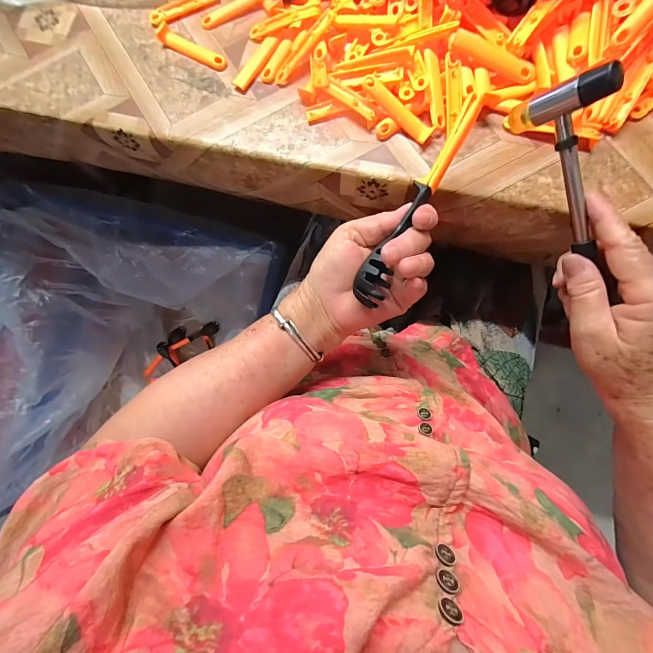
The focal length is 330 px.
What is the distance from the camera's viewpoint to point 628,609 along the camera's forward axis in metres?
0.181

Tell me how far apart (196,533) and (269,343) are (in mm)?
141

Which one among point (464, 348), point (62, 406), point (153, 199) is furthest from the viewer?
point (153, 199)

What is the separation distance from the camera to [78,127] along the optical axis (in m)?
0.343

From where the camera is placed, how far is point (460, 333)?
427mm

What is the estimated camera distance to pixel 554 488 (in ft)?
0.780

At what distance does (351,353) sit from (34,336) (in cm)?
67.0

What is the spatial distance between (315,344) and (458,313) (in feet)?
0.808

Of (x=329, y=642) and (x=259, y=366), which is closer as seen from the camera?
(x=329, y=642)

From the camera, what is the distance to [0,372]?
718mm

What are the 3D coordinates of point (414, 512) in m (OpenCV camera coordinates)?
(0.052, 0.111, 0.197)

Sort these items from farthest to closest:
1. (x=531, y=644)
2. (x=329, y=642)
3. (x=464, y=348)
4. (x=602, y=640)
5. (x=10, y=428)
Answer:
(x=10, y=428)
(x=464, y=348)
(x=602, y=640)
(x=531, y=644)
(x=329, y=642)

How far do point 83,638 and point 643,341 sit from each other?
32.3cm

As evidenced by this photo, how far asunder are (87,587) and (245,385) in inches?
5.96

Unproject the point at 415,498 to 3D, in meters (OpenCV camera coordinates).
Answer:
(0.053, 0.103, 0.197)

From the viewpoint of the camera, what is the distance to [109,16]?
351 mm

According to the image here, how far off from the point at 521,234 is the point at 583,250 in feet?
0.268

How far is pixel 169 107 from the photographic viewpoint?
331 mm

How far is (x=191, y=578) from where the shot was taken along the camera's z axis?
0.492ft

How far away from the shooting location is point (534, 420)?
90.9cm

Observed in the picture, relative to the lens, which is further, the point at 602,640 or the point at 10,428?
the point at 10,428

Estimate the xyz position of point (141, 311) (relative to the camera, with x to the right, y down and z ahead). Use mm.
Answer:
(-544, -44, 967)

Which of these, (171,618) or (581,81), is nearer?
(171,618)
